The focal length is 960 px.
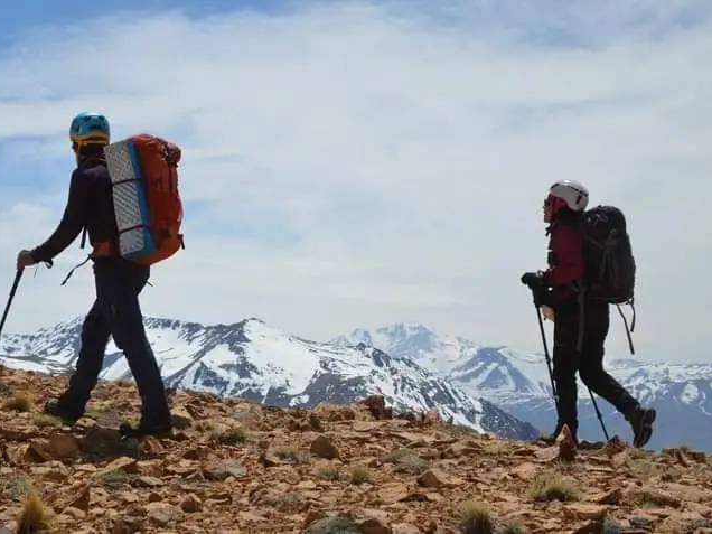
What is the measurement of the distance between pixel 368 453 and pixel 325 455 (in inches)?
20.9

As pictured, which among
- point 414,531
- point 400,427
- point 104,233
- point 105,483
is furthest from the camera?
point 400,427

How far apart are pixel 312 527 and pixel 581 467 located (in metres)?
3.45

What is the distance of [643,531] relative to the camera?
6.74 m

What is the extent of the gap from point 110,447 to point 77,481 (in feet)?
4.93

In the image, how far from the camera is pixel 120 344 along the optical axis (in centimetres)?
1048

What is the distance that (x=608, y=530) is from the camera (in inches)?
263

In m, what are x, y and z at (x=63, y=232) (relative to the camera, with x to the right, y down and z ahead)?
(-3.07, -0.36, 10.05)

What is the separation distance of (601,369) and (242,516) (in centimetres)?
594

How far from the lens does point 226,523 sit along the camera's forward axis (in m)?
7.30

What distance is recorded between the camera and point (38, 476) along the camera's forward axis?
8643 mm

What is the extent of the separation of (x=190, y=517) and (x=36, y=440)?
3.11 metres

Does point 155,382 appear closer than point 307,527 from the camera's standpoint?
No

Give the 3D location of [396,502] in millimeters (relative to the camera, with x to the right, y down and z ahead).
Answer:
(331, 1905, 7808)

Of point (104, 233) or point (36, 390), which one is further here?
point (36, 390)

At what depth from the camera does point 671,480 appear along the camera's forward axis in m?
8.80

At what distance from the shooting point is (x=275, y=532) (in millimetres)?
7029

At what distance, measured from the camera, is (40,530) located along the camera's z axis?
22.3ft

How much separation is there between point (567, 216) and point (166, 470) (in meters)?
5.49

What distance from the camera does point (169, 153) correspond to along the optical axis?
32.8ft

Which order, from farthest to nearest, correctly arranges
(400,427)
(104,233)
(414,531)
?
(400,427) > (104,233) > (414,531)

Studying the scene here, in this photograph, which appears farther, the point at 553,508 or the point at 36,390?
the point at 36,390

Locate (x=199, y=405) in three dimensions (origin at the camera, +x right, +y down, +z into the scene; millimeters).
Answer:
(-2259, 2008, 13890)
